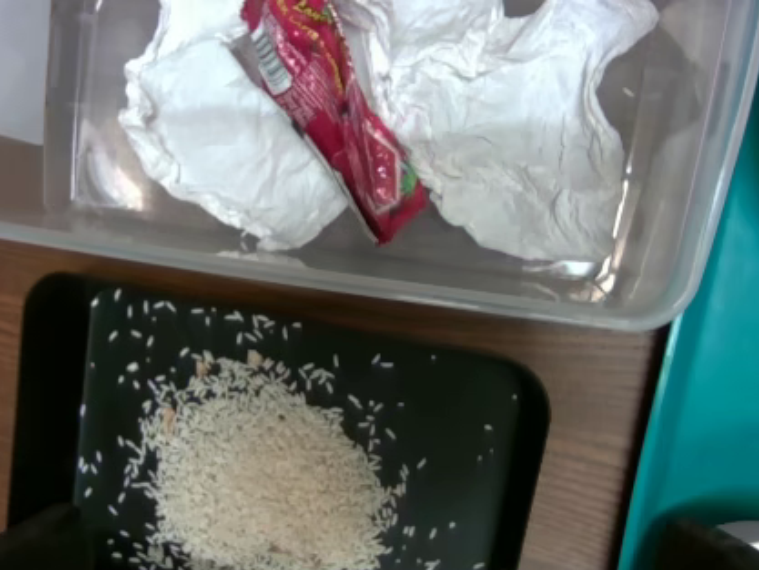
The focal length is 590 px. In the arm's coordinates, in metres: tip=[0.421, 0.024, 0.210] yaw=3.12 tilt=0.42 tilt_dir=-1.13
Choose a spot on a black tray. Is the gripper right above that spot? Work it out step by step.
Black tray: at (466, 390)
Going straight down, the gripper lands at: (457, 364)
Offset right in the picture ≈ 0.005 m
Offset up in the picture ≈ -0.013 m
Picture right, in the arm's axes = (cos(yaw), sin(yaw)) = (cos(3.12), sin(3.12)) = (-1.000, 0.022)
Picture up, in the arm's axes = (-sin(yaw), cos(yaw)) = (-0.022, -1.000)
Move = offset right · picture right + offset up · picture up = 0.005 · (-1.000, 0.022) + (-0.013) · (-0.022, -1.000) = (-0.005, 0.013) m
Goal = tip + move = (0.421, 0.024) + (-0.005, 0.013) = (0.416, 0.037) m
Length of the move = √((-0.005)² + 0.013²) = 0.014 m
Lined up (within 0.02 m)? 0.014 < 0.02, so yes
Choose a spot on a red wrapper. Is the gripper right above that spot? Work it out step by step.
Red wrapper: at (304, 57)
Going straight down, the gripper lands at: (457, 364)
Offset right in the picture ≈ -0.070 m
Offset up in the picture ≈ 0.144 m
Picture right, in the arm's axes = (cos(yaw), sin(yaw)) = (cos(3.12), sin(3.12)) = (-1.000, 0.022)
Picture up, in the arm's axes = (-sin(yaw), cos(yaw)) = (-0.022, -1.000)
Move = offset right · picture right + offset up · picture up = -0.070 · (-1.000, 0.022) + 0.144 · (-0.022, -1.000) = (0.067, -0.146) m
Goal = tip + move = (0.421, 0.024) + (0.067, -0.146) = (0.488, -0.122) m
Length of the move = √(0.067² + (-0.146)²) = 0.161 m
Lined up (within 0.02 m)? 0.161 ≥ 0.02, so no
